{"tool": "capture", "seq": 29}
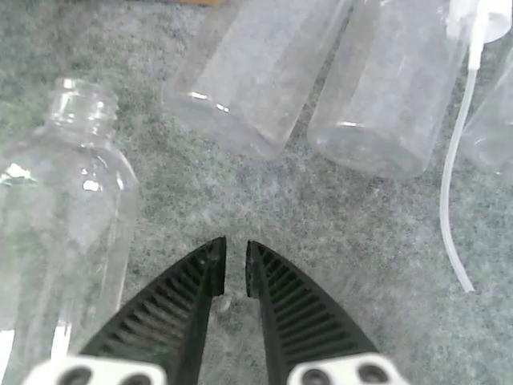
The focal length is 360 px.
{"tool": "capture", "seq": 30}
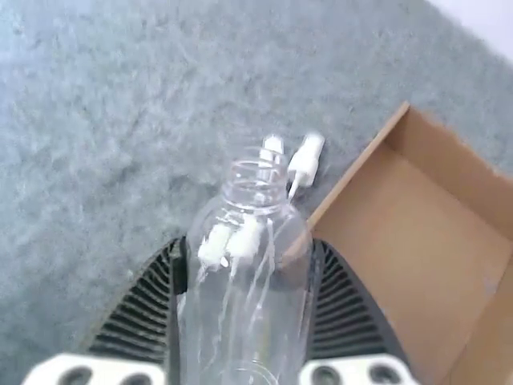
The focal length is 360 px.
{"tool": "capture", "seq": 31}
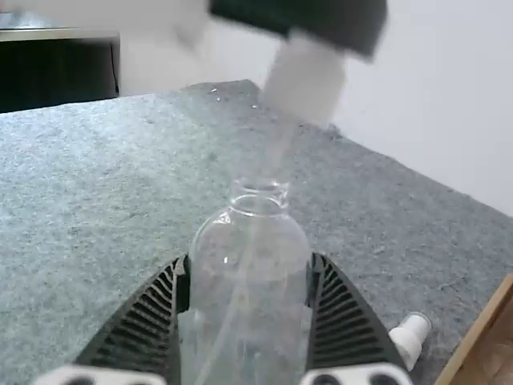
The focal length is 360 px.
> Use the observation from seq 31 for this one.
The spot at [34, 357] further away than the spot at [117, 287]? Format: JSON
{"value": false}
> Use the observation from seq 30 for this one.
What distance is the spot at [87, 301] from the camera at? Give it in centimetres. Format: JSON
{"value_cm": 25.5}
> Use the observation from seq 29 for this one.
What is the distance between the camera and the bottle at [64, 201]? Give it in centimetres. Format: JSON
{"value_cm": 13.2}
